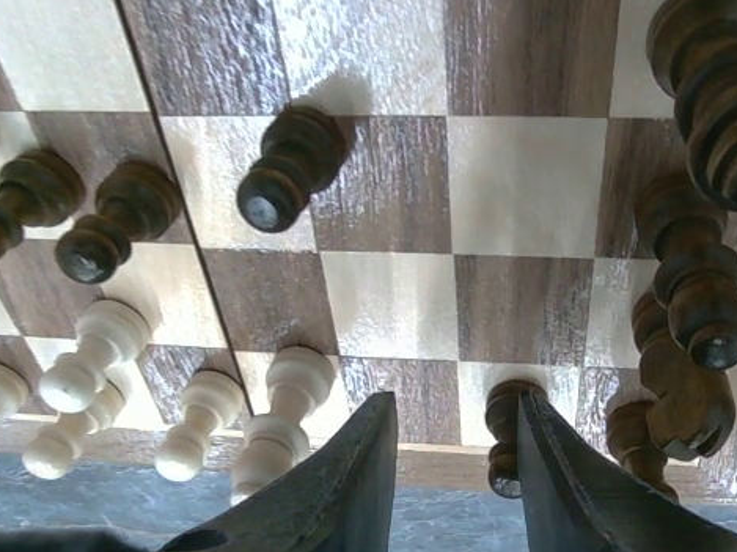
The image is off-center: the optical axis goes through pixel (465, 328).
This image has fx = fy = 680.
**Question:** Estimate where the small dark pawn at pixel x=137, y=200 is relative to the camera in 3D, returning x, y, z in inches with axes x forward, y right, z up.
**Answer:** (5.4, -2.6, 1.0)

